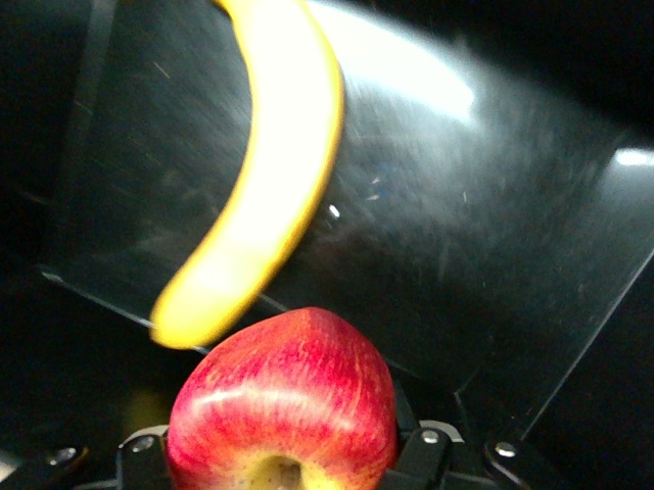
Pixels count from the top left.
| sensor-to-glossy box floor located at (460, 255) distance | 20.3 cm |
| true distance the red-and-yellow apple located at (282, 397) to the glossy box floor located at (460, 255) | 13.9 cm |
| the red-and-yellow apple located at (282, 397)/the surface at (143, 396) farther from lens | the surface at (143, 396) |
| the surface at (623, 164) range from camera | 18.2 cm |
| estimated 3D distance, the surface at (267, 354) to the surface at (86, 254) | 18.9 cm |
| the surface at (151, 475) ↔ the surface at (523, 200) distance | 18.6 cm |
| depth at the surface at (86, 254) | 23.6 cm |
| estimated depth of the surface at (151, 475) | 9.1 cm |
